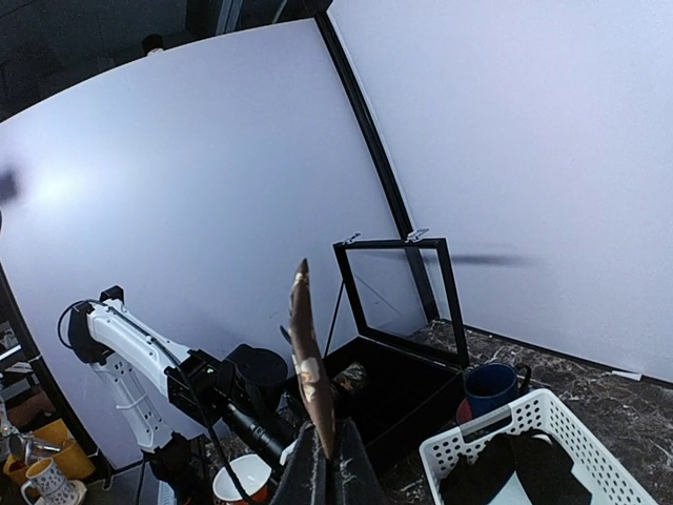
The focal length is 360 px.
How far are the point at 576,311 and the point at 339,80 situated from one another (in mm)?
806

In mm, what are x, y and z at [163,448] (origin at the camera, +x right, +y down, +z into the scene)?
(-290, 348, 533)

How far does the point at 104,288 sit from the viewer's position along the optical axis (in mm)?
708

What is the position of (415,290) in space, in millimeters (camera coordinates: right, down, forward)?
(244, 103, 962)

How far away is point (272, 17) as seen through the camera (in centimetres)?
301.6

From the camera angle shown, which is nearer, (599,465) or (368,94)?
(599,465)

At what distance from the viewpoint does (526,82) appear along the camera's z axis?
1.579ft

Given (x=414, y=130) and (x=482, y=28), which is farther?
(x=414, y=130)

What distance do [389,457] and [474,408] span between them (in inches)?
6.20

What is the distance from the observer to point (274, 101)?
84.4 cm

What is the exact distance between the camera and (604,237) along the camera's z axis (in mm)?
459

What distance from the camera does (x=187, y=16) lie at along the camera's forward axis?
3.037 metres

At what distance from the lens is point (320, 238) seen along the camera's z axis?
35.69 inches

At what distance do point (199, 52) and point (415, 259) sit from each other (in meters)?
0.782

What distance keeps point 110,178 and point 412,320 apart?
85.0 cm

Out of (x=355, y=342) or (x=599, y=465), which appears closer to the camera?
(x=599, y=465)

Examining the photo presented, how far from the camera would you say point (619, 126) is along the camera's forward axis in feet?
1.208
